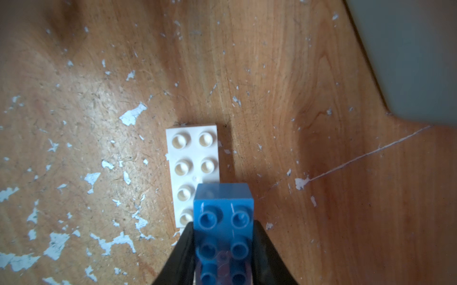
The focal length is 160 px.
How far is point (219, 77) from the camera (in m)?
0.121
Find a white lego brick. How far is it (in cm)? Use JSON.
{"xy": [191, 141], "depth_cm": 10.4}
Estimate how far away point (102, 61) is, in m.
0.112
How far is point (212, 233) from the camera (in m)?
0.084
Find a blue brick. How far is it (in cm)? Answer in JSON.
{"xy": [222, 201], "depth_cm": 8.3}
